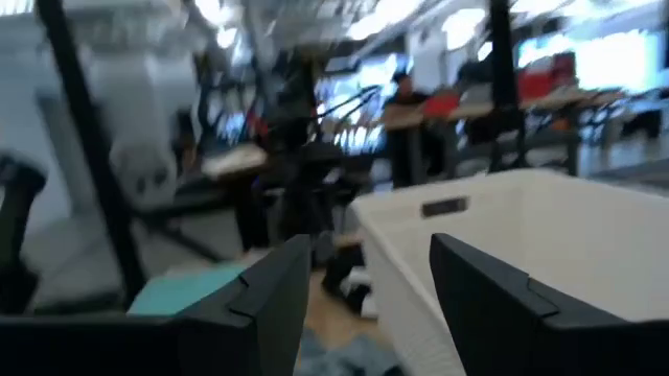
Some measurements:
Q1. What distance separates the point at (537,244) from the camera?
(a) 52.5 cm
(b) 36.2 cm
(c) 76.1 cm
A1. a

Q2. camera to the point at (549,206) distance pls
(a) 49.7 cm
(b) 34.4 cm
(c) 23.8 cm
A2. a

Q3. depth check: the point at (99,299) vs the point at (361,322), which is farther
(a) the point at (99,299)
(b) the point at (361,322)
A3. a

Q4. depth from camera for the point at (388,294)
(a) 57.8 cm
(b) 36.9 cm
A4. b

Q5. If I'm looking through this camera, how far away is the point at (274,261)?
(a) 8.3 cm
(b) 5.5 cm
(c) 2.4 cm
(d) 3.7 cm
A5. a

Q6. More than 30 cm between the camera and the point at (466,184)?
(a) No
(b) Yes
A6. b

Q7. Now find how far the point at (99,299) is from the point at (537,244).
(a) 49.6 cm
(b) 90.0 cm
(c) 15.0 cm
(d) 27.3 cm
A7. b

